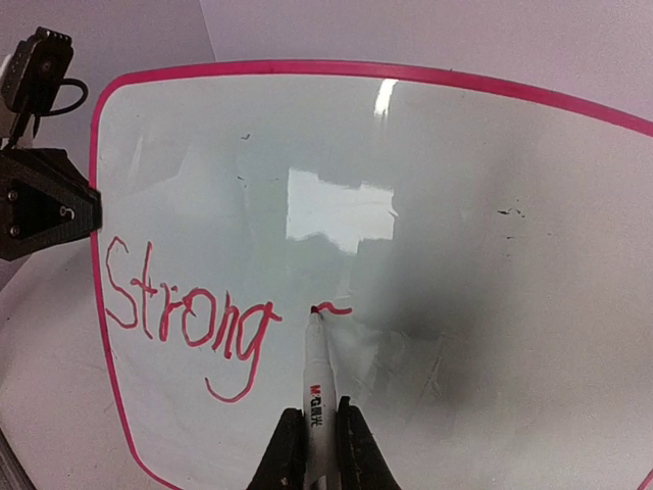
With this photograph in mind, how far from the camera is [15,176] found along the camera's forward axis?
0.147 m

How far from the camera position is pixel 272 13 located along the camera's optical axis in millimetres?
565

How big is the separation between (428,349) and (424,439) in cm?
5.1

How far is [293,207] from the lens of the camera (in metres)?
0.142

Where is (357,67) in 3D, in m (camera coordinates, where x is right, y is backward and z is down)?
(0.015, -0.123, -0.068)

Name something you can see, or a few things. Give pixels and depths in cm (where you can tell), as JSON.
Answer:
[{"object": "marker", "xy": [317, 380]}, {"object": "whiteboard", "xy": [510, 306], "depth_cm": 12.5}]

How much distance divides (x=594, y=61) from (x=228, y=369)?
1.818ft

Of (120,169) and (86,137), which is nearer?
(120,169)

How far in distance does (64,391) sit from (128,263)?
0.278 metres

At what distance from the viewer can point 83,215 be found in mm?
164

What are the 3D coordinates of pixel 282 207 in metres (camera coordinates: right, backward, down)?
(-0.015, -0.143, -0.015)

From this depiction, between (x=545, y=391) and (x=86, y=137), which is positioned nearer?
(x=545, y=391)

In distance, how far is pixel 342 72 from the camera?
0.125 meters

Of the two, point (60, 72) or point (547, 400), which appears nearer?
point (547, 400)

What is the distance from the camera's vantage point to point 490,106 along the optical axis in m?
0.112

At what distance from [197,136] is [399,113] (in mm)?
88

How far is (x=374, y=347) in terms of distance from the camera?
0.474ft

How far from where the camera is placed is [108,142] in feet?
0.530
